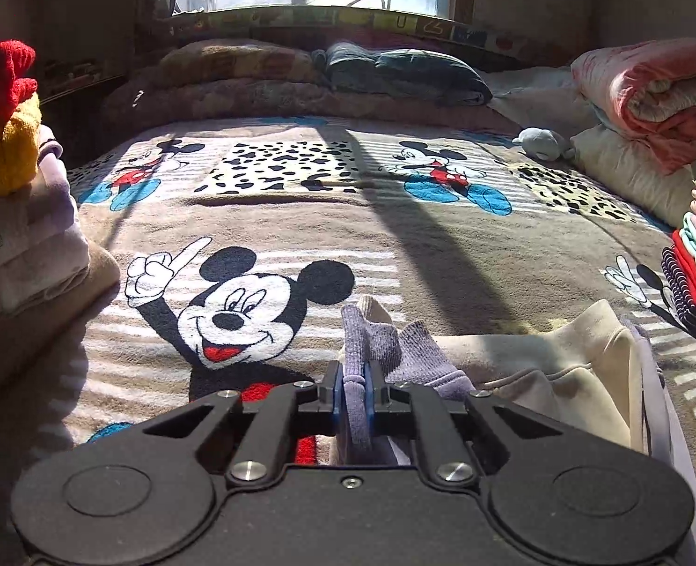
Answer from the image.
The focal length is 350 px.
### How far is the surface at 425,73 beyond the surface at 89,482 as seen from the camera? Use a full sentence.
The distance from the camera to the surface at 425,73 exceeds that to the surface at 89,482 by 92.3 centimeters.

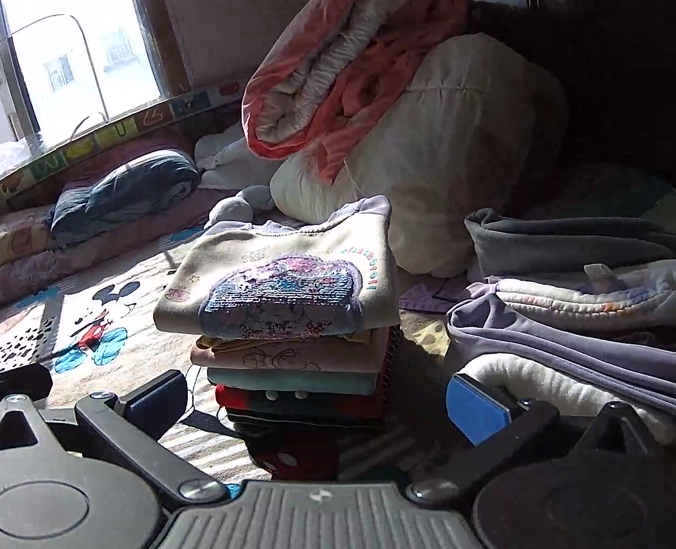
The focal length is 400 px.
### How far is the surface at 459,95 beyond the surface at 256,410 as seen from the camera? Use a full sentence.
The distance from the camera to the surface at 459,95 exceeds that to the surface at 256,410 by 13.9 centimeters.

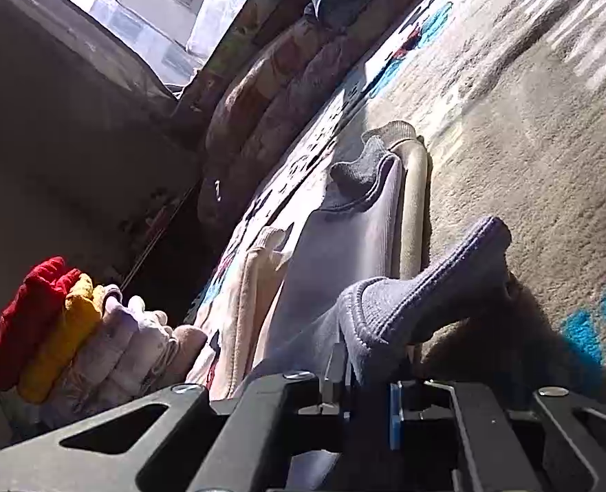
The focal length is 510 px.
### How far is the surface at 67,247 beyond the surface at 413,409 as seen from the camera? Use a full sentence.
The distance from the camera to the surface at 67,247 exceeds that to the surface at 413,409 by 219.2 centimeters.

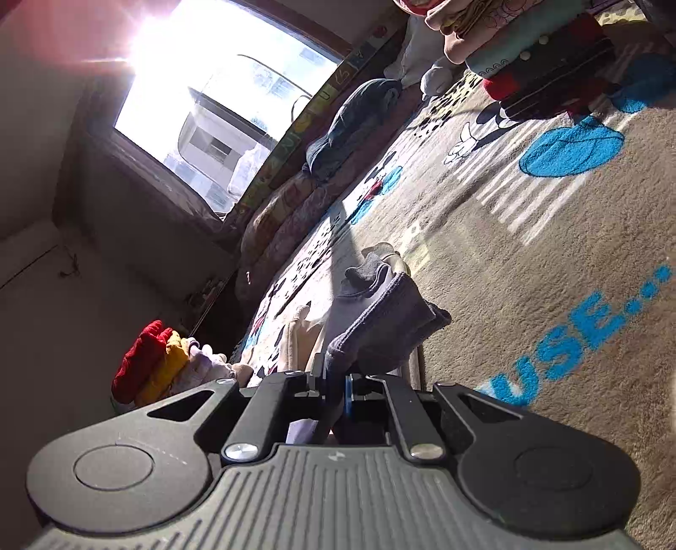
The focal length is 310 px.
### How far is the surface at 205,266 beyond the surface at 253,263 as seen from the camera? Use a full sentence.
The distance from the camera to the surface at 205,266 exceeds that to the surface at 253,263 by 45.4 centimeters.

